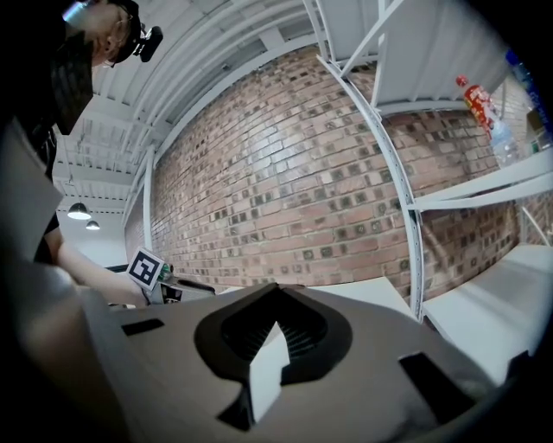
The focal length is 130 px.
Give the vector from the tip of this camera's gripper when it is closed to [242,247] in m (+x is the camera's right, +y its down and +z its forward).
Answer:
(-0.187, 0.103, 0.599)

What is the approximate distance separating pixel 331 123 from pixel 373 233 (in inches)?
20.63

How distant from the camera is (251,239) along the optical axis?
680mm

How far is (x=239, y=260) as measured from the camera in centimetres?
71.4

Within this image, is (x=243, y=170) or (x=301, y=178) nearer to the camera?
(x=301, y=178)

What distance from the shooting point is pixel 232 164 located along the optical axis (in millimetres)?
749

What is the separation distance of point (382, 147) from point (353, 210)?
275 millimetres

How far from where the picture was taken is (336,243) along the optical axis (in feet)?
1.652

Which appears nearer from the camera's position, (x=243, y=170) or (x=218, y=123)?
(x=243, y=170)

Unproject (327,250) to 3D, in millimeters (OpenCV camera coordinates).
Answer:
(209, 128, 519)

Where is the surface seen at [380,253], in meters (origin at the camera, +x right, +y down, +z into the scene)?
(0.408, 0.134, 0.427)

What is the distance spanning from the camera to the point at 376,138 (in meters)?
0.390

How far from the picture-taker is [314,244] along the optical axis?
543 mm

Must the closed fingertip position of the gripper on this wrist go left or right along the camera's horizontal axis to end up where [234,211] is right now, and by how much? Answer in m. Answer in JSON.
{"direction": "left", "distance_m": 0.239}

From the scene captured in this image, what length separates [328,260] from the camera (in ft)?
1.688

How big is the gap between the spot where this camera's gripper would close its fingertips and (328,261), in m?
0.481

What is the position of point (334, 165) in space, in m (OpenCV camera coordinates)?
(0.246, -0.231, 0.506)

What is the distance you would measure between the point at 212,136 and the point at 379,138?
107.3 centimetres

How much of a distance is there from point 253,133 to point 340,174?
1.804 ft

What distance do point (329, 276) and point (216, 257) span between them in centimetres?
69.0

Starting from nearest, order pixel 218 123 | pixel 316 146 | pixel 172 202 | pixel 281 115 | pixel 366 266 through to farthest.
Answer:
pixel 366 266 < pixel 316 146 < pixel 281 115 < pixel 218 123 < pixel 172 202

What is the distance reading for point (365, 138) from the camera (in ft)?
1.461

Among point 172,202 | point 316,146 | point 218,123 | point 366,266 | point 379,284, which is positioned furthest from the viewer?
point 172,202

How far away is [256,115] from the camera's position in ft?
2.249

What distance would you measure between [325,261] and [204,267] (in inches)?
32.99

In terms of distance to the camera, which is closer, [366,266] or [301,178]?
[366,266]

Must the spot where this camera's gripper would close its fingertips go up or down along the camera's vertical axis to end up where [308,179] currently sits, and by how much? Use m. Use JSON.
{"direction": "up", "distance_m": 0.232}
